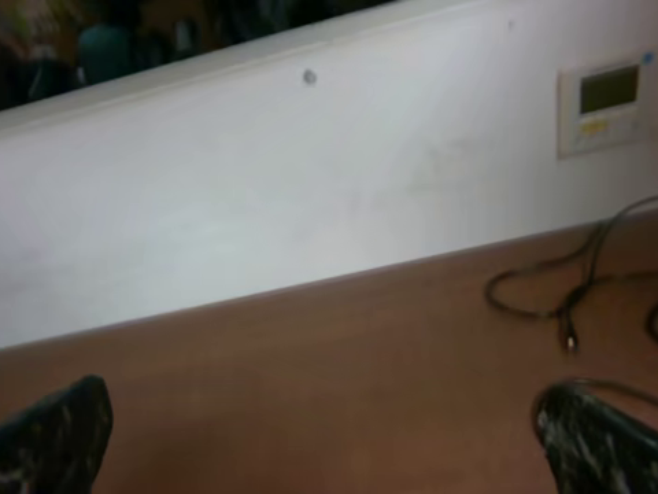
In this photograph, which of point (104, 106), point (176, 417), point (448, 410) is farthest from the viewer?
point (104, 106)

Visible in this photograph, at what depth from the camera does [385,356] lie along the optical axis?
59.5 centimetres

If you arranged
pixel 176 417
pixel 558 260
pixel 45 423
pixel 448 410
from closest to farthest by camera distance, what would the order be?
pixel 45 423
pixel 448 410
pixel 176 417
pixel 558 260

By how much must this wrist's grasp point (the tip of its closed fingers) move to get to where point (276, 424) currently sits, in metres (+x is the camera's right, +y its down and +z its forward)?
(-0.064, 0.182, 0.447)

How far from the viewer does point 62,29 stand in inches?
25.95

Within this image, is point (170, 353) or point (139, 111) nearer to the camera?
point (139, 111)

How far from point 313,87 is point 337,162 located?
0.382 ft

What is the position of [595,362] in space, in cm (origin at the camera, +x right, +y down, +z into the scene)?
(30.7, 13.3, 50.8)

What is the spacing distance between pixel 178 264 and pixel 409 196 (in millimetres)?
402

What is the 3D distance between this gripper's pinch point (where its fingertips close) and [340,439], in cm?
44.7

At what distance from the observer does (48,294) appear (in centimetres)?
78.3

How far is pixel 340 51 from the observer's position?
60.1cm

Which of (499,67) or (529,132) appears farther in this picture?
(529,132)

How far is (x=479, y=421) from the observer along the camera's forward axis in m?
0.481

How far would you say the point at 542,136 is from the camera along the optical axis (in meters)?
0.660

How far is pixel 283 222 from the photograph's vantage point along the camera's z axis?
2.389 feet

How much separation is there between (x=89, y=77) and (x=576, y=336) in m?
0.786

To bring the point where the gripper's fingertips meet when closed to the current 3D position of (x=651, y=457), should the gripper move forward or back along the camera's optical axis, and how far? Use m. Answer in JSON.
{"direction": "back", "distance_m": 0.030}

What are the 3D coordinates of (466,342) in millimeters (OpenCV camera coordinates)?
(180, 125, 581)

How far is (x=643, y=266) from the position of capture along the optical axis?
62.2cm

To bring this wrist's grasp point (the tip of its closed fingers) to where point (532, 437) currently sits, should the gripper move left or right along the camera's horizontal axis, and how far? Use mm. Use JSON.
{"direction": "right", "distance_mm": 208}

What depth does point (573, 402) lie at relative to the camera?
84 millimetres

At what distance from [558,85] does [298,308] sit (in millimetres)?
507

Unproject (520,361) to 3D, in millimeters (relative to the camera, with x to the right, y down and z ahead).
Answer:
(231, 138, 535)

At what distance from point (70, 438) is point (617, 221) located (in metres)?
0.830

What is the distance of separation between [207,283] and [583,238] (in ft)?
2.062

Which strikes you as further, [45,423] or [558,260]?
[558,260]
